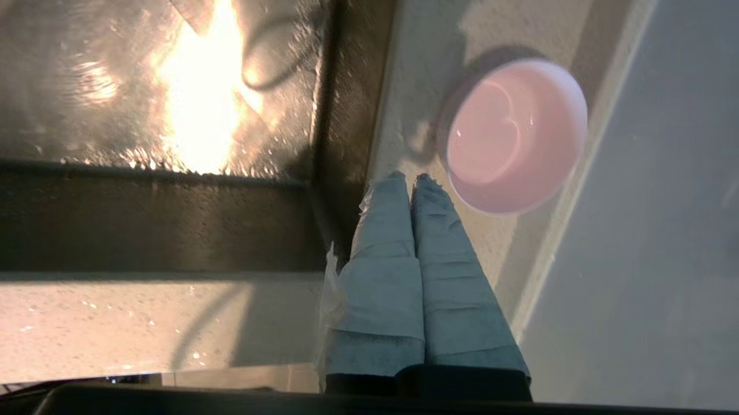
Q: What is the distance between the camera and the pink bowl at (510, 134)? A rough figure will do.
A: 33 centimeters
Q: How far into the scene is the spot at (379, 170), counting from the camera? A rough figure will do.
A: 32 centimeters
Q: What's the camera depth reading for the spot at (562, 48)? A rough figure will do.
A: 31 centimeters
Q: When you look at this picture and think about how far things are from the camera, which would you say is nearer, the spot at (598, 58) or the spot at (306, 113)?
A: the spot at (598, 58)
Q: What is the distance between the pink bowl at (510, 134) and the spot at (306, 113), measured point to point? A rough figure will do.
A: 27 centimeters
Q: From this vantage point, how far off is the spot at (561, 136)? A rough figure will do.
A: 30 centimeters
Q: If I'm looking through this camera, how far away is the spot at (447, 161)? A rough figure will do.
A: 29 centimeters
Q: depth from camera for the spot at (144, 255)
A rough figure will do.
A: 34 centimeters
